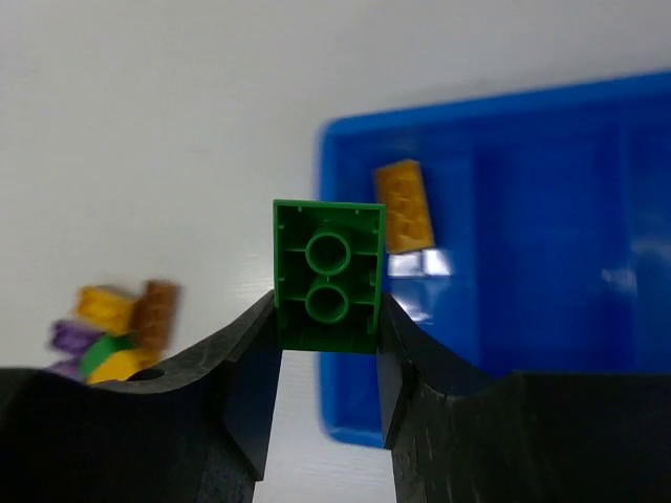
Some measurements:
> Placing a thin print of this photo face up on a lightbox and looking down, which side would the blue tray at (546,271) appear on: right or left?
right
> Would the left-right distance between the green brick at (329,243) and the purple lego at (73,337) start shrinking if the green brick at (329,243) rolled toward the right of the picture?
no
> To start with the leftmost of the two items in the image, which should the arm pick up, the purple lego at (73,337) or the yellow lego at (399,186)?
the purple lego
